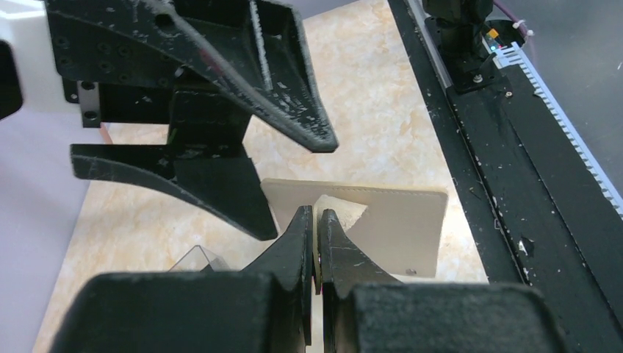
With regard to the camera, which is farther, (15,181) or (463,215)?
(15,181)

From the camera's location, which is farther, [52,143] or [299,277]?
[52,143]

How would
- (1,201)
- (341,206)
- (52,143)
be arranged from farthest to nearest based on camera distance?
(52,143) > (1,201) > (341,206)

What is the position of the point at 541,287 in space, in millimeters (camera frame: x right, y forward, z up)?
(250, 348, -123)

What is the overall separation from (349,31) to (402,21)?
0.356 feet

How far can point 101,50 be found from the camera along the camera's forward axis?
0.468 feet

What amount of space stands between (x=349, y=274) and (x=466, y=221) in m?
0.382

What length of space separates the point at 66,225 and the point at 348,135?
0.581 meters

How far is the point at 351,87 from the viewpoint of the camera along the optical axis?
587 millimetres

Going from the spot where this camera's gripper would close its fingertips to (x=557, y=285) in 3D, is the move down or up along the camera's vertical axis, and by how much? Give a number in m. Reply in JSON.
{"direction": "down", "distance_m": 0.100}

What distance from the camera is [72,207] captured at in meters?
0.643

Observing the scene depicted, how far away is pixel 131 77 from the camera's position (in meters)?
0.157

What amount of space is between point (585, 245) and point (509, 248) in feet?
0.245

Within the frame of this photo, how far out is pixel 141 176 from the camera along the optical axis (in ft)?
0.595

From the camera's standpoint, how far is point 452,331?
0.030 metres

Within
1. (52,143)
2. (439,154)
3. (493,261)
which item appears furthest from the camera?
(52,143)

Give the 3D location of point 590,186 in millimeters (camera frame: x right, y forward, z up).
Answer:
(329, 377, -12)

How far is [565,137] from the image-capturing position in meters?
0.413

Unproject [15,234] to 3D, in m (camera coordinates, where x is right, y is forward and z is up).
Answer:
(-0.517, 0.538, -0.099)

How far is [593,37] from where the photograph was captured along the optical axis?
18.71 inches

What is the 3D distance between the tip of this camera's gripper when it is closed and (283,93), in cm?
5.8

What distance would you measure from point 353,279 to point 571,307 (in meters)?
0.383

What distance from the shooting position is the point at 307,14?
0.743 m

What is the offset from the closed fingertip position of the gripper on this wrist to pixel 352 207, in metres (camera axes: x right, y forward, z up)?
(0.019, 0.020, 0.003)

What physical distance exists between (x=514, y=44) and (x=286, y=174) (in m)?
0.434

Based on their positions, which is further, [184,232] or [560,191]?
[184,232]

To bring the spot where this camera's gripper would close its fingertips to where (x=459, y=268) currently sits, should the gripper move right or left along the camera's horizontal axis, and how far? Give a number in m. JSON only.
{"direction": "right", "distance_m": 0.174}
